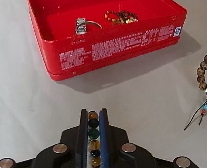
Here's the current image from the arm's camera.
Report the depth value at pixel x=98, y=34. Answer in cm. -> It's roughly 21.0 centimeters from the lens.
Estimate the true distance between pixel x=81, y=76 and pixel x=78, y=165. Answer in cm. -> About 17.9 centimeters apart.
What's the camera depth reading for pixel x=88, y=105 in cm? -> Estimated at 21.7 centimeters.
Pixel x=81, y=76 is less than 20 centimeters from camera, true? Answer yes or no. -> no
